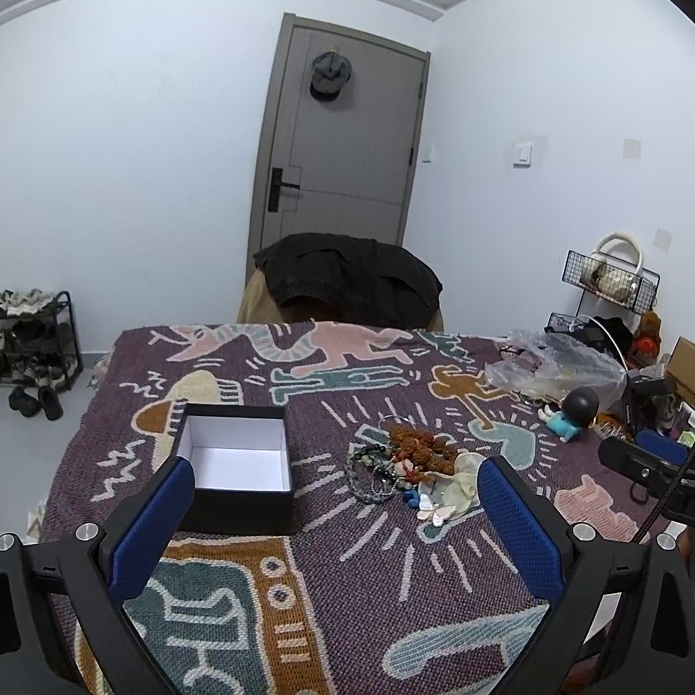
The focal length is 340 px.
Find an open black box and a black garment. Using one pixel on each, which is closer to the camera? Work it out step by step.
Open black box: pixel (238, 467), depth ≈ 32.8 cm
Black garment: pixel (348, 280), depth ≈ 83.0 cm
Comparison: 32.8 < 83.0
Answer: open black box
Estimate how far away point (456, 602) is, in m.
0.215
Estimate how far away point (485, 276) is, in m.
1.297
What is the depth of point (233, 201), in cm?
154.0
